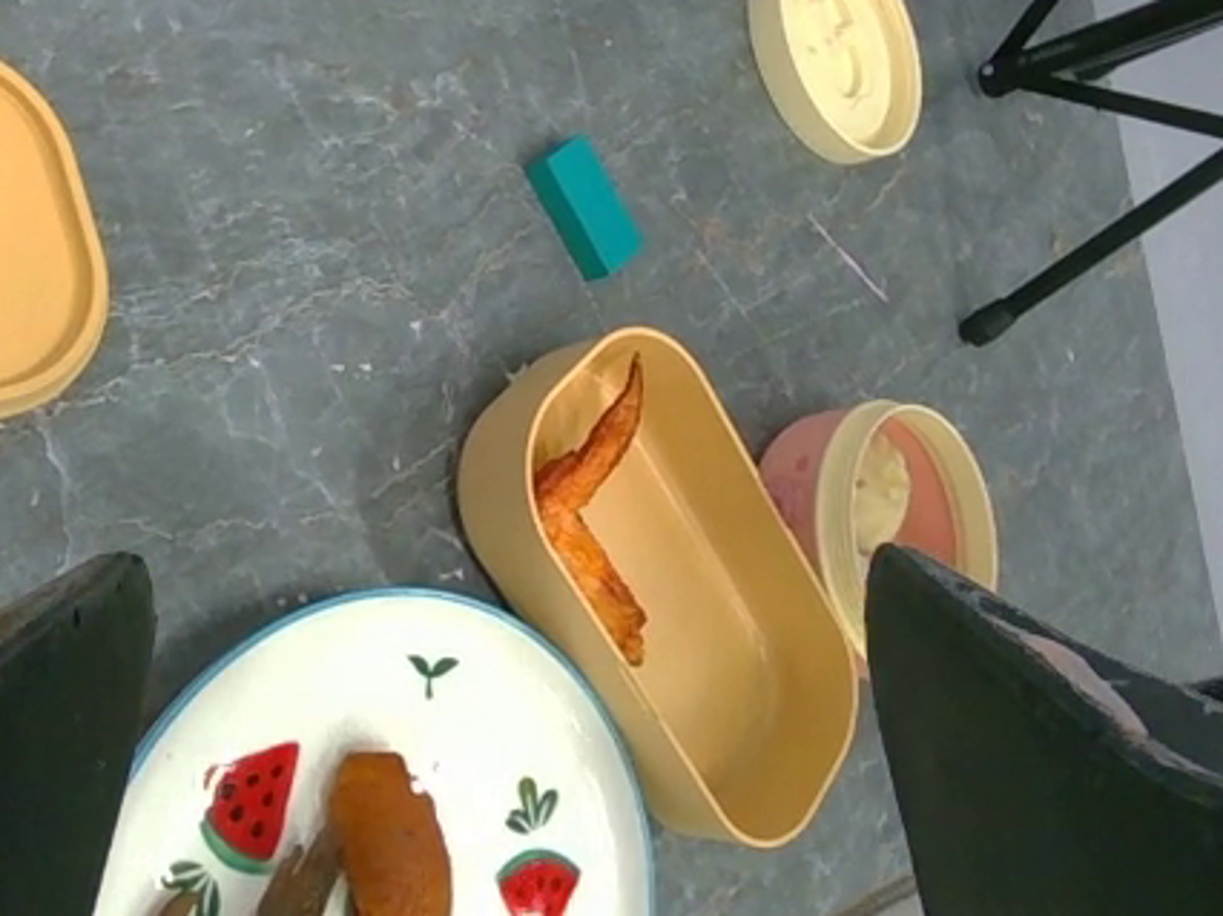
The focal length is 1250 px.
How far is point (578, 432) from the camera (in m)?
0.443
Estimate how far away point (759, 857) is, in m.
0.493
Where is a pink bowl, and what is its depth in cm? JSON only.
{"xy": [805, 489], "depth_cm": 48.8}
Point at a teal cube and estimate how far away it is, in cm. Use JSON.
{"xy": [584, 205], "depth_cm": 46.3}
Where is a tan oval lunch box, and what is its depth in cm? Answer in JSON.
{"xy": [719, 676], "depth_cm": 48.6}
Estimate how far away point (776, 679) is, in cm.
50.0
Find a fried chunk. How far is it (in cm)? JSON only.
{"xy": [397, 854], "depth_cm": 35.7}
